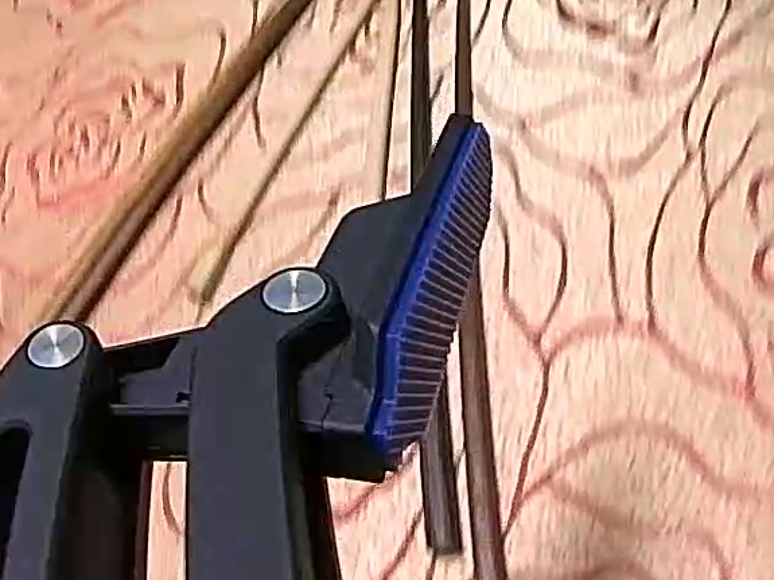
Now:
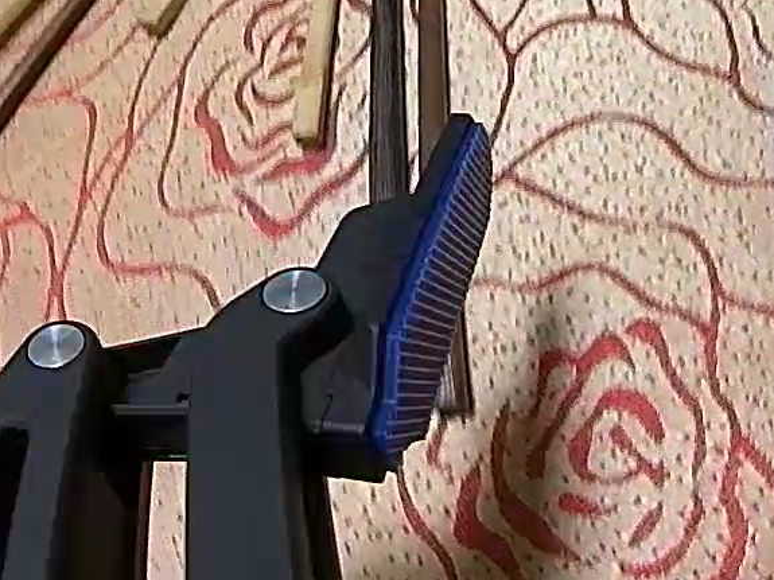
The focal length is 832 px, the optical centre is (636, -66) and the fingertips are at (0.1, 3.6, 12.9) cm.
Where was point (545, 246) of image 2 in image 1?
[579, 548]
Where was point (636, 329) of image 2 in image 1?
out of view
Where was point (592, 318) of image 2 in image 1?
out of view
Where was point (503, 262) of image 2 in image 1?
[541, 560]
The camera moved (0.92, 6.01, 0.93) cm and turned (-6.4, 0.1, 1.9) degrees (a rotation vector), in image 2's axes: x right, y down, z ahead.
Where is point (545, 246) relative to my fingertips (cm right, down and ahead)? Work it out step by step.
Match in image 1: (579, 548)
Lens distortion: too large to triangulate
Estimated depth ≈ 15.5 cm
Right of the camera ≈ -1.8 cm
Down from the camera ≈ 6.2 cm
From the fingertips = (right, down, depth) − fingertips = (-1.8, 6.2, 15.5) − (0.1, 3.6, 12.9) = (-1.9, 2.6, 2.6) cm
Would the fingertips close on that exact spot? no
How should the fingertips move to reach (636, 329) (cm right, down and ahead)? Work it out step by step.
Match in image 1: out of view, so can't triangulate
Estimated depth ≈ 14.1 cm
Right of the camera ≈ 0.0 cm
Down from the camera ≈ 7.3 cm
From the fingertips = (right, down, depth) − fingertips = (0.0, 7.3, 14.1) − (0.1, 3.6, 12.9) = (-0.1, 3.7, 1.2) cm
Would the fingertips close on that exact spot? no
